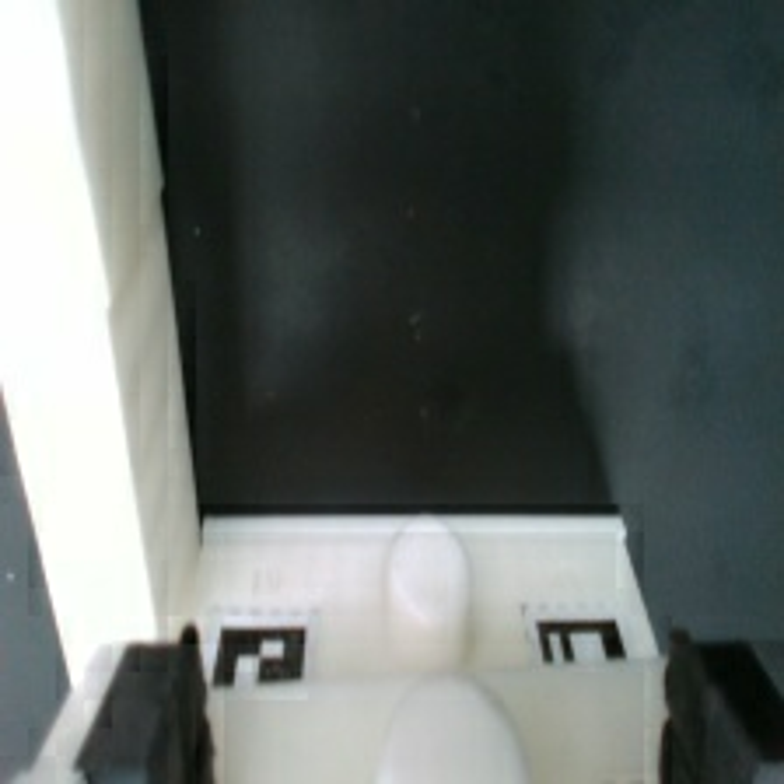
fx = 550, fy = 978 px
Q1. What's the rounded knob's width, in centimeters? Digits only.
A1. 1.6

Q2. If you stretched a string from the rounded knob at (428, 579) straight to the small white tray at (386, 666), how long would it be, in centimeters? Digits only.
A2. 1.3

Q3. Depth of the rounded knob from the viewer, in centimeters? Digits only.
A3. 11.0

